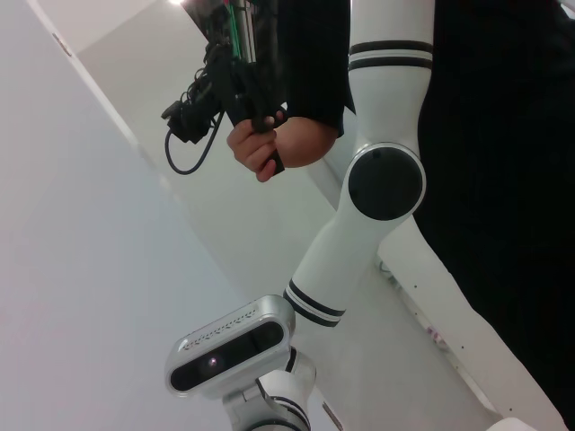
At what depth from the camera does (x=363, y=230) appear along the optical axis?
396 mm

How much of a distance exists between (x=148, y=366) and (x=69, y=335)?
0.11m

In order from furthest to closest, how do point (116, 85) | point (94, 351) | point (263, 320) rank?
point (116, 85) > point (94, 351) > point (263, 320)

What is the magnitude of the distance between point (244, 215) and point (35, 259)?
1187 millimetres

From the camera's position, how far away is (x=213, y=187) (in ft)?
6.24

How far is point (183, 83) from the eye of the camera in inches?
76.25

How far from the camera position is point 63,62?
77.0 cm

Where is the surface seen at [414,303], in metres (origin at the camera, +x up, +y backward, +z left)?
(-0.309, -1.994, -0.482)

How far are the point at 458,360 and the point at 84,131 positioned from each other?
159.9 centimetres

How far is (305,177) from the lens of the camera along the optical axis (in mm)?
1983

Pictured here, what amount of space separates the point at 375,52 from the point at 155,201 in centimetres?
44.9

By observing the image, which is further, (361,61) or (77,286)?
(77,286)

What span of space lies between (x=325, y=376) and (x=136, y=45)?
51.98 inches

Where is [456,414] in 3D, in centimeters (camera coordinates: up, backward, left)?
(-71.0, -199.3, -63.1)

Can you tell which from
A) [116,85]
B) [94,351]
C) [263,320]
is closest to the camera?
[263,320]

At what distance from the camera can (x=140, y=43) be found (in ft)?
6.31

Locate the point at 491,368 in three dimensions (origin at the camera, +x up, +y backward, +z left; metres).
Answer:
(-0.518, -1.896, -0.721)

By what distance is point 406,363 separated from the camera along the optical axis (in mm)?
1972

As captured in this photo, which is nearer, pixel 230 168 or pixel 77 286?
pixel 77 286

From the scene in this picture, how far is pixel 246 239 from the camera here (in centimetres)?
189.1

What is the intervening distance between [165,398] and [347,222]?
45.6 centimetres

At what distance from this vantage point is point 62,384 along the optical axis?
72.8 cm

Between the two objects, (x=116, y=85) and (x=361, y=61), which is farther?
(x=116, y=85)
